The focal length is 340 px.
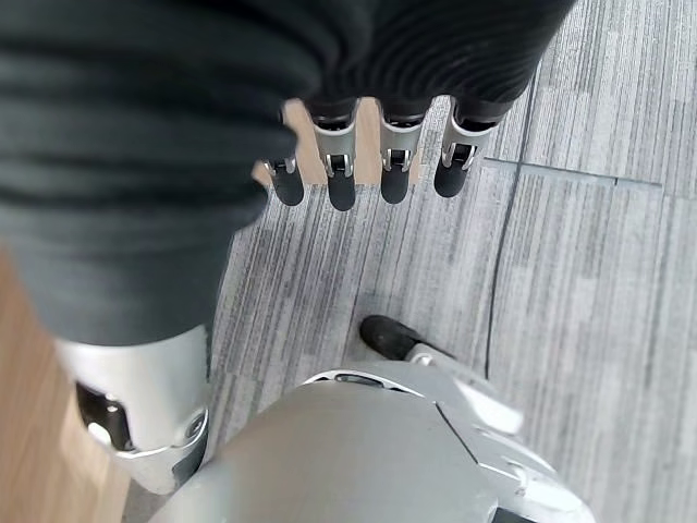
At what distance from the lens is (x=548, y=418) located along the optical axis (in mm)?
566

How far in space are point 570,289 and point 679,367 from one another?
205mm

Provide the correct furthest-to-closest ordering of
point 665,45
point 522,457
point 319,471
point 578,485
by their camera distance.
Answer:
1. point 665,45
2. point 578,485
3. point 522,457
4. point 319,471

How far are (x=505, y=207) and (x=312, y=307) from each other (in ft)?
1.296

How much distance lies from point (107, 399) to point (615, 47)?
92.4cm

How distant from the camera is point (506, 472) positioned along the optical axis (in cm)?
12.8

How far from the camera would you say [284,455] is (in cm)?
10.5

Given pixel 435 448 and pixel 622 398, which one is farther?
pixel 622 398

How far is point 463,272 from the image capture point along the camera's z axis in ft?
2.018

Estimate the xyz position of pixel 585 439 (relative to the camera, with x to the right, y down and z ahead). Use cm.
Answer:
(41.1, 26.4, 55.5)

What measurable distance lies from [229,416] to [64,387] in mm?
288

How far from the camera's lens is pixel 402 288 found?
0.626m

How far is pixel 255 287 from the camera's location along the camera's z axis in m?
0.662

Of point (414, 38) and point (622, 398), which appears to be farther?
point (622, 398)

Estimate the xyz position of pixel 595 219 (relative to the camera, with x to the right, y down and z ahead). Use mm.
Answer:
(458, -98, 598)

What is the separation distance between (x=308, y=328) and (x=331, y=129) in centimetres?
52.9

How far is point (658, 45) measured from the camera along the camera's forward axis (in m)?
0.623

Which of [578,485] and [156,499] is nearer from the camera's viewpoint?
[578,485]

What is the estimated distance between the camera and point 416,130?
0.142 m

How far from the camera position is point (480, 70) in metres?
0.075

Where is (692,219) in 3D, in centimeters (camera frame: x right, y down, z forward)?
(61.4, -9.6, 57.7)

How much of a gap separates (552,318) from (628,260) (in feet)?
0.528

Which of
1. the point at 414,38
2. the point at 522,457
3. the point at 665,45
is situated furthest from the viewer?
the point at 665,45
